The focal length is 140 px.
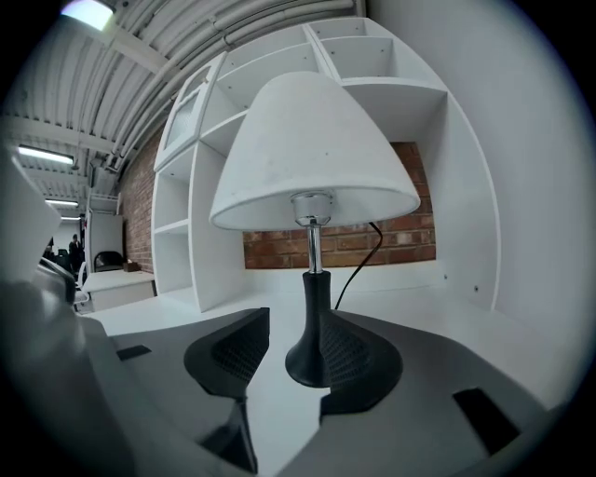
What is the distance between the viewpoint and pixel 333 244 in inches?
20.00

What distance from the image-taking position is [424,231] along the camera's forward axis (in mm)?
411

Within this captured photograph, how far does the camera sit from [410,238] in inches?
16.85

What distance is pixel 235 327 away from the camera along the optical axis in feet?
0.21

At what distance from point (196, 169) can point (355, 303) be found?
22.60 inches

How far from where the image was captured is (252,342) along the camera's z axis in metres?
0.07

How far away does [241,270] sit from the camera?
1.650ft

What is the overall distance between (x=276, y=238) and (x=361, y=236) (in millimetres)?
332

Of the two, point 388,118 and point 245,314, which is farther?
point 388,118

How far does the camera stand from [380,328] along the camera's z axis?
0.204ft

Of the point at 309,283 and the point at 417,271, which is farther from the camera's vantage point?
the point at 417,271

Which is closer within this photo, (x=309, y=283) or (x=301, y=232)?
(x=309, y=283)

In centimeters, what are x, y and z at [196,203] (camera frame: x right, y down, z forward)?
(-27.6, -9.5, 33.3)

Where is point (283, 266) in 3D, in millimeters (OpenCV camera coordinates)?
(-57, 117, 561)

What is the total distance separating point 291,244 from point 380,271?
0.33 m

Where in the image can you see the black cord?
[362, 264]

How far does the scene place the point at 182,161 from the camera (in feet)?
1.23

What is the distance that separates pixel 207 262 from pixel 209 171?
10.89 inches
